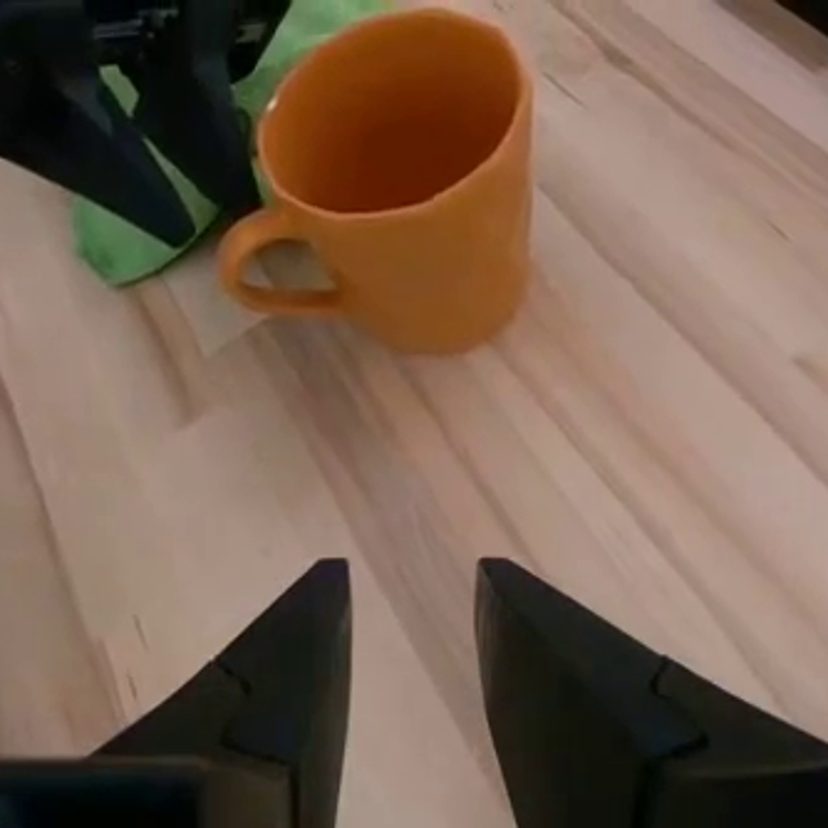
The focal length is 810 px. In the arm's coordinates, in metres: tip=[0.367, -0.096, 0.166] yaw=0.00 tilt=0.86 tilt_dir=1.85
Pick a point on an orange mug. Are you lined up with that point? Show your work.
Orange mug: pixel (395, 122)
Going straight down, the gripper lands at: (548, 739)
Offset right in the picture ~ -0.028 m
Offset up in the picture ~ 0.212 m
Picture right, in the arm's axes = (cos(yaw), sin(yaw)) = (cos(0.00), sin(0.00)) = (1.000, 0.000)
Picture up, in the arm's axes = (-sin(yaw), cos(yaw)) = (0.000, 1.000)
Move = offset right * picture right + offset up * picture up = -0.028 * (1.000, 0.000) + 0.212 * (0.000, 1.000) = (-0.028, 0.212) m
Target = tip + move = (0.367, -0.096) + (-0.028, 0.212) = (0.339, 0.116) m
Length of the move = sqrt((-0.028)**2 + 0.212**2) = 0.214 m
Lined up (within 0.02 m)? 0.214 >= 0.02, so no
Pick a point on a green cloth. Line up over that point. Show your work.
Green cloth: pixel (125, 251)
Going straight down, the gripper lands at: (548, 739)
Offset right in the picture ~ -0.174 m
Offset up in the picture ~ 0.225 m
Picture right, in the arm's axes = (cos(yaw), sin(yaw)) = (cos(0.00), sin(0.00)) = (1.000, 0.000)
Picture up, in the arm's axes = (-sin(yaw), cos(yaw)) = (0.000, 1.000)
Move = offset right * picture right + offset up * picture up = -0.174 * (1.000, 0.000) + 0.225 * (0.000, 1.000) = (-0.174, 0.225) m
Target = tip + move = (0.367, -0.096) + (-0.174, 0.225) = (0.193, 0.129) m
Length of the move = sqrt((-0.174)**2 + 0.225**2) = 0.284 m
Lined up to begin with (within 0.02 m)? 0.284 >= 0.02, so no
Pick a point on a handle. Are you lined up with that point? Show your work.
Handle: pixel (264, 226)
Going straight down, the gripper lands at: (548, 739)
Offset right in the picture ~ -0.069 m
Offset up in the picture ~ 0.154 m
Picture right, in the arm's axes = (cos(yaw), sin(yaw)) = (cos(0.00), sin(0.00)) = (1.000, 0.000)
Picture up, in the arm's axes = (-sin(yaw), cos(yaw)) = (0.000, 1.000)
Move = offset right * picture right + offset up * picture up = -0.069 * (1.000, 0.000) + 0.154 * (0.000, 1.000) = (-0.069, 0.154) m
Target = tip + move = (0.367, -0.096) + (-0.069, 0.154) = (0.298, 0.058) m
Length of the move = sqrt((-0.069)**2 + 0.154**2) = 0.169 m
Lined up (within 0.02 m)? 0.169 >= 0.02, so no
